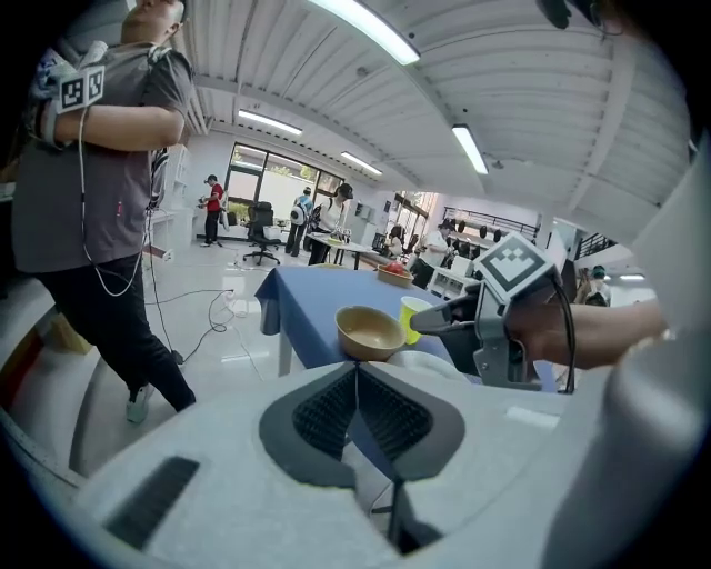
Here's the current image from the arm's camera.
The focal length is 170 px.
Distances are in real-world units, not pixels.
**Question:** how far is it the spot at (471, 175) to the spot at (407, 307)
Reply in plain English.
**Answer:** From the spot at (471, 175) to the spot at (407, 307) it is 4.11m.

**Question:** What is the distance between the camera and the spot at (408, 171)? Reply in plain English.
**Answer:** The spot at (408, 171) appears at a camera distance of 3.85m.

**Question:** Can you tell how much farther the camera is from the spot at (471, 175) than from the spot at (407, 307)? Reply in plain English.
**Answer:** The depth of the spot at (471, 175) exceeds that of the spot at (407, 307) by 2.46m.

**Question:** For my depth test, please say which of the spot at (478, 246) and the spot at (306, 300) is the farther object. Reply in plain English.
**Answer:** Looking at the spot at (478, 246) and the spot at (306, 300), the one further back is the spot at (478, 246).

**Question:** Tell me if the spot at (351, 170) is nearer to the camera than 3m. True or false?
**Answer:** false

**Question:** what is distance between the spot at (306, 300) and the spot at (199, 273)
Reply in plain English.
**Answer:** The spot at (199, 273) lies at a distance from the spot at (306, 300) of about 2.35m.

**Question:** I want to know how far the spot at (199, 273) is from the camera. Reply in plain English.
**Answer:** From where the picture was taken, the spot at (199, 273) is about 1.73m away.

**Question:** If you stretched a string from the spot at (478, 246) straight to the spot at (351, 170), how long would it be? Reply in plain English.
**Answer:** The estimated distance from the spot at (351, 170) to the spot at (478, 246) is 4.11m.

